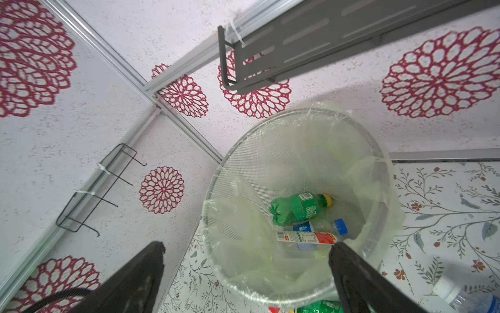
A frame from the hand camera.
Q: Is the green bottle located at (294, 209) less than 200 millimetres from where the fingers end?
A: no
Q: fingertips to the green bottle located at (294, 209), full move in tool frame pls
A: right by 111 millimetres / down by 218 millimetres / forward by 266 millimetres
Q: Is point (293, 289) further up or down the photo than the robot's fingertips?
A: down
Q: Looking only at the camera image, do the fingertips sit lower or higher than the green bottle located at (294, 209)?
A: lower
